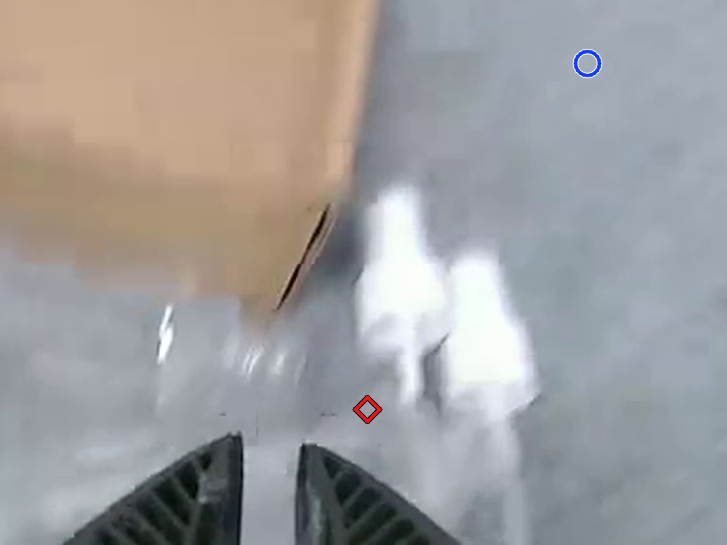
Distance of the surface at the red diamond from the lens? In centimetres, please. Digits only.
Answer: 21.3
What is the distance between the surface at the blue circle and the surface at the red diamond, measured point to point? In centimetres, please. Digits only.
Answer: 15.0
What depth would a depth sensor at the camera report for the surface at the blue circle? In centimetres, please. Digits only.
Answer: 29.3
